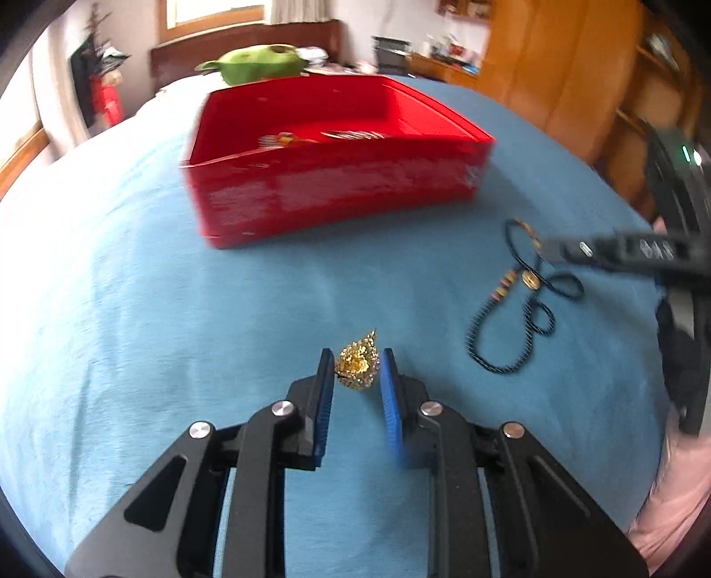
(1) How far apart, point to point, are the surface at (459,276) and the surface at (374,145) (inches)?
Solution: About 4.3 inches
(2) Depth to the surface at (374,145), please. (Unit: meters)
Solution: About 0.162 meters
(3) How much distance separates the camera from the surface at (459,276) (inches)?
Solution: About 7.4 inches
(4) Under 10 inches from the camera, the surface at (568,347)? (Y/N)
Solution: Y
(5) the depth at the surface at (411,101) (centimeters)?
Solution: About 28.2 centimeters
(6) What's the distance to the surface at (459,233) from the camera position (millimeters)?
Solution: About 214 millimeters
